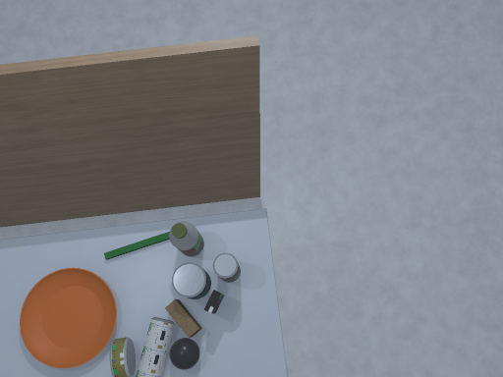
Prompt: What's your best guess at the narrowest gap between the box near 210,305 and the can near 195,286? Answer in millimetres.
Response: 19 mm

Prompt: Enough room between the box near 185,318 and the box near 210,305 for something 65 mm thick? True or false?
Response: False

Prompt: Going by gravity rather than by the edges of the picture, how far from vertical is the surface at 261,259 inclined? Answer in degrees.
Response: 90°

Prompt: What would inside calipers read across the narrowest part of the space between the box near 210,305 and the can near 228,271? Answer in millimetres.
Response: 28 mm

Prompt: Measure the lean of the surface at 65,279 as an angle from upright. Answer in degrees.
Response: 61°

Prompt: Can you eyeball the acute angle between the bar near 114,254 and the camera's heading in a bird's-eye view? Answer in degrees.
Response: 75°

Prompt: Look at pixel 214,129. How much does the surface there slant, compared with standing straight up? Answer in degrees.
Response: 0°

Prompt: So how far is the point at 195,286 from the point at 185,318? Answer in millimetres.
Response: 87 mm

